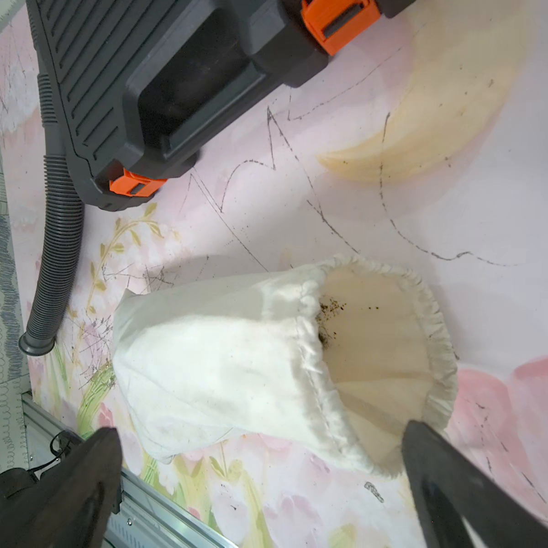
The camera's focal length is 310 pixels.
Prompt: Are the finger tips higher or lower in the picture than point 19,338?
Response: lower

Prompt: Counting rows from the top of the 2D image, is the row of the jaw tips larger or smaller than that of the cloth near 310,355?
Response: larger

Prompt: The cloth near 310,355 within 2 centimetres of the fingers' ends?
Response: nope

